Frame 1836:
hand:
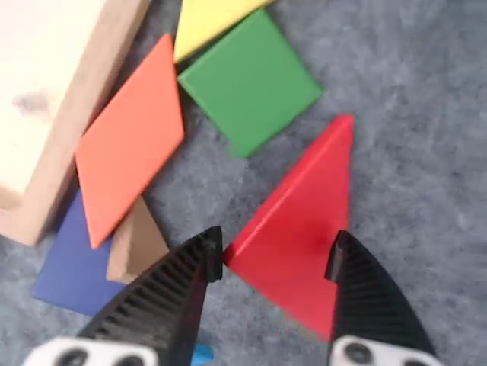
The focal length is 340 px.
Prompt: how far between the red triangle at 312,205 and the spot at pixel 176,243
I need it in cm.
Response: 5.5 cm

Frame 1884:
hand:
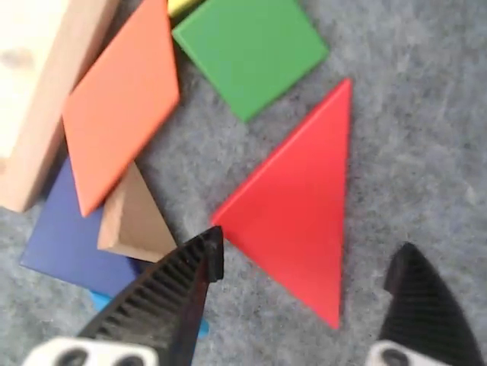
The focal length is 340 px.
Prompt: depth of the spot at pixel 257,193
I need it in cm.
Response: 12.4 cm

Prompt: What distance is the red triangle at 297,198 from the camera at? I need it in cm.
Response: 12.4 cm

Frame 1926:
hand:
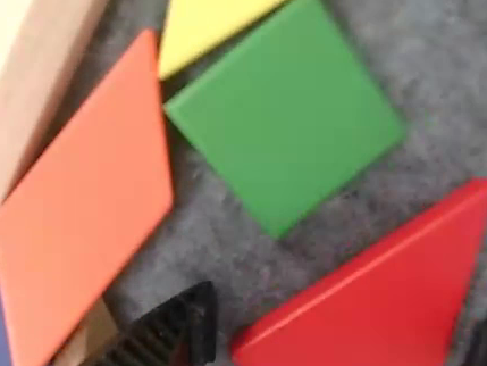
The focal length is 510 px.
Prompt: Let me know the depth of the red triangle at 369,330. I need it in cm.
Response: 11.5 cm

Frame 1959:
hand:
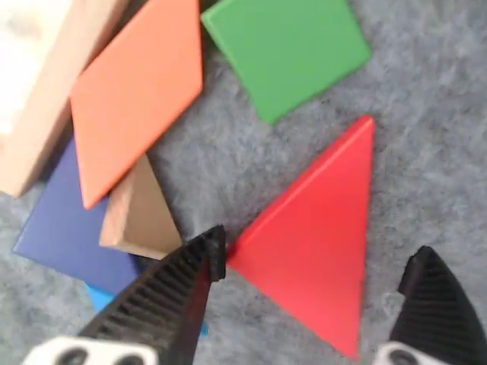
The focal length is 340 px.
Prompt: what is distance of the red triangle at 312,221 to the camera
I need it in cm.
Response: 11.5 cm

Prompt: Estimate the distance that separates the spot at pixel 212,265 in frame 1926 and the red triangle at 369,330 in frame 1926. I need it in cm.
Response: 3.8 cm

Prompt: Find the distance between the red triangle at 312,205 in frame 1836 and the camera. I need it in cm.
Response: 12.6 cm

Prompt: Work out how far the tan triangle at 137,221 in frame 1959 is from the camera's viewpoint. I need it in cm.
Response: 11.2 cm

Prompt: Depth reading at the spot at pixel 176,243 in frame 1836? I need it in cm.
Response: 13.8 cm

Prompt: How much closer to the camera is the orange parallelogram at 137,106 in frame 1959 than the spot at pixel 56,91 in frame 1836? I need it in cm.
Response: 2.3 cm

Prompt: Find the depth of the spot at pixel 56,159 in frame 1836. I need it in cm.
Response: 12.0 cm

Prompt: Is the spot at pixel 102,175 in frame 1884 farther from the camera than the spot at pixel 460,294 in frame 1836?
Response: nope

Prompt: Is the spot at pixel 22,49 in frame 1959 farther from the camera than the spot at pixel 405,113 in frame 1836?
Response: nope

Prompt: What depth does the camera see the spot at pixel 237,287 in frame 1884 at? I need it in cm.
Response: 14.0 cm

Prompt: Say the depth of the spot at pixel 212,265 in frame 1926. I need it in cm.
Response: 11.8 cm

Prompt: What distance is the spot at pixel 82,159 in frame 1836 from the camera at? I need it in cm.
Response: 11.8 cm

